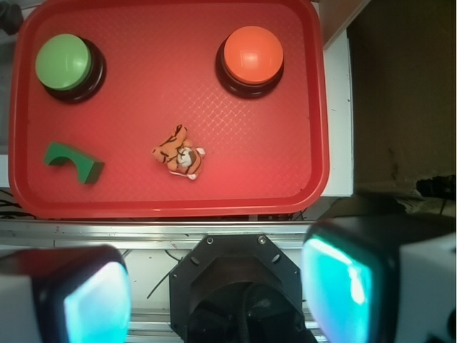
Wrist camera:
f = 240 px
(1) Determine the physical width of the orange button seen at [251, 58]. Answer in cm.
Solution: 7.0
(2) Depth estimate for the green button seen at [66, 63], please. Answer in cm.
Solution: 26.0
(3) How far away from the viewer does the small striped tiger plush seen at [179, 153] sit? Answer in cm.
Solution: 26.0
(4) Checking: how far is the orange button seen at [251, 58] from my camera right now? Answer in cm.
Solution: 26.4
